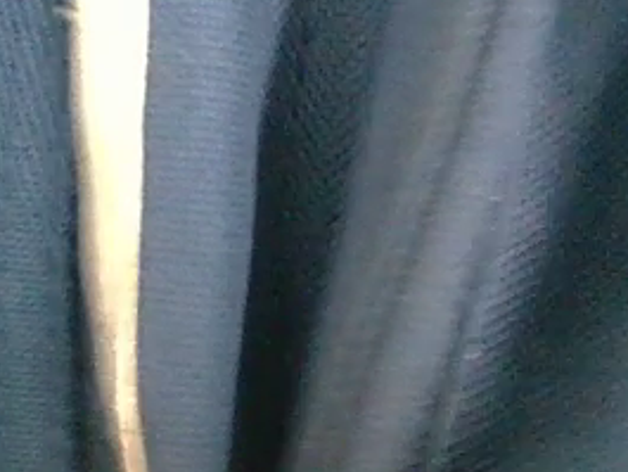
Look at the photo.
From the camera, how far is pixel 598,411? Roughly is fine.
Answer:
Roughly 10 centimetres.
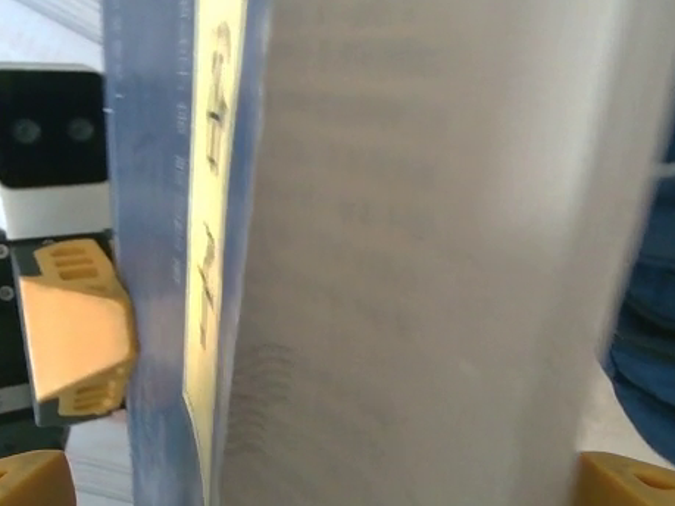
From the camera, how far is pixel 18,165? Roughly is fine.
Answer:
Roughly 20 centimetres.
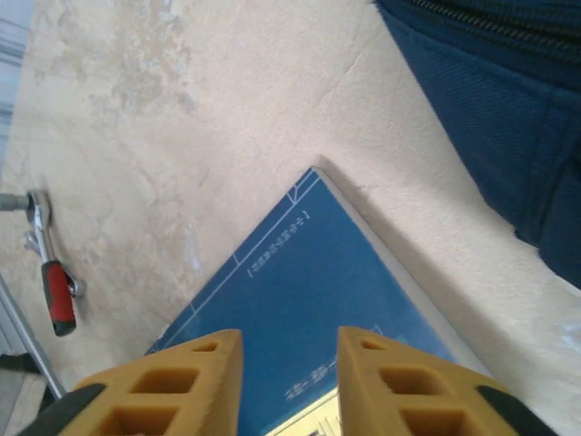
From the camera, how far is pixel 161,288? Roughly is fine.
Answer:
Roughly 25 centimetres.
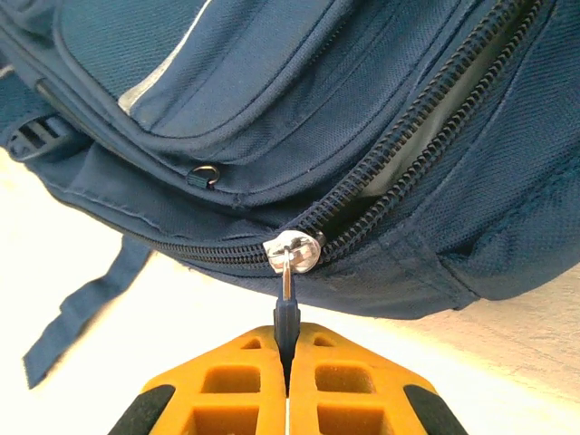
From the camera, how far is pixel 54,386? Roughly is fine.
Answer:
Roughly 23 centimetres.
